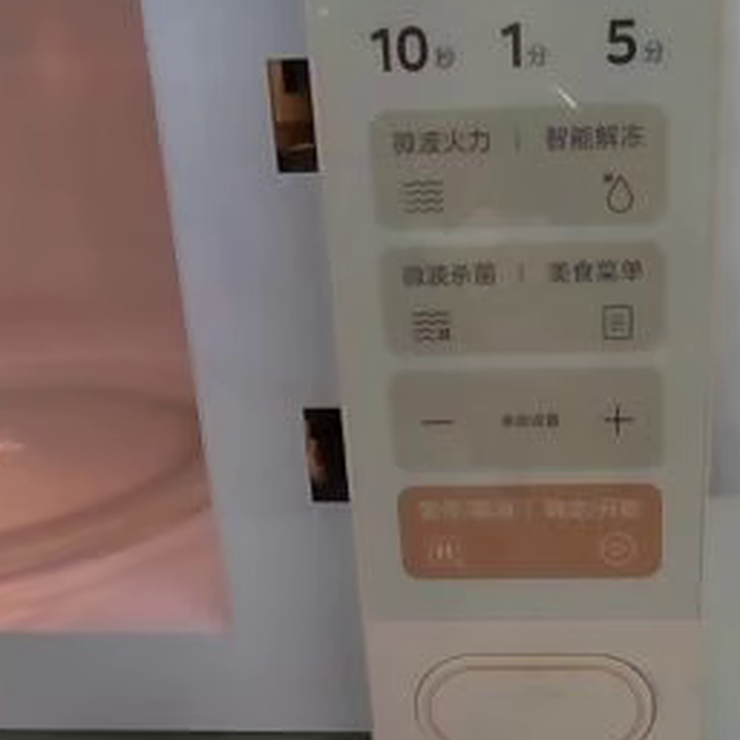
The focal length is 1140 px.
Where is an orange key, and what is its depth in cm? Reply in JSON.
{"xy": [531, 534], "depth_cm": 25.2}
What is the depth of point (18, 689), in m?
0.310
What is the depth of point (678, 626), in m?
0.261
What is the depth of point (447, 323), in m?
0.235
